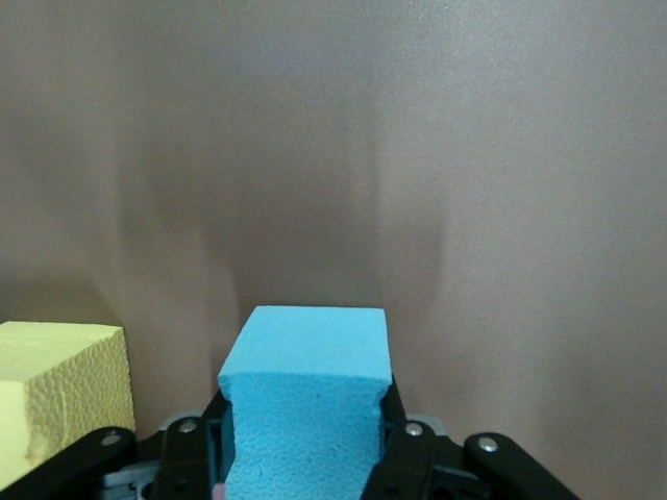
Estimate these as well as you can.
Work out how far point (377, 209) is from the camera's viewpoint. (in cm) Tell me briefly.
Point (377, 209) is at a depth of 17.6 cm.
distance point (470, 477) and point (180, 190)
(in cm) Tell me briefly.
The distance separating point (470, 477) and point (180, 190) is roughly 15.7 cm.
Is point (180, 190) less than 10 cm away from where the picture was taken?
No
